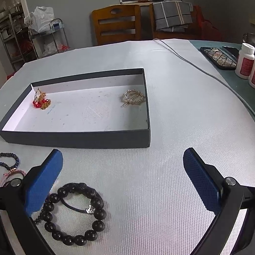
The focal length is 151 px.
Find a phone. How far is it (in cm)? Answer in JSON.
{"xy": [218, 58], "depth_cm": 37.8}
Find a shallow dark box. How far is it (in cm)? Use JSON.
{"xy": [79, 138], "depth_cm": 20.2}
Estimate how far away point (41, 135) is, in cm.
20.7
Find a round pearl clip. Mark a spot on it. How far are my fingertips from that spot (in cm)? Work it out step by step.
Where the fingertips would meet: pixel (122, 150), depth ≈ 12.9 cm
Round pearl clip: pixel (134, 96), depth ≈ 28.8 cm
Forward = object depth - fingertip depth = 28.8 - 12.9 = 15.9 cm
Right of the fingertips ≈ 2.3 cm
Down from the fingertips ≈ -6.1 cm
Distance = √(forward² + right² + down²) = √(15.9² + 2.3² + (-6.1)²) = 17.2 cm
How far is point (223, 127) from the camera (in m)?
0.210
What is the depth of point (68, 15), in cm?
108.8
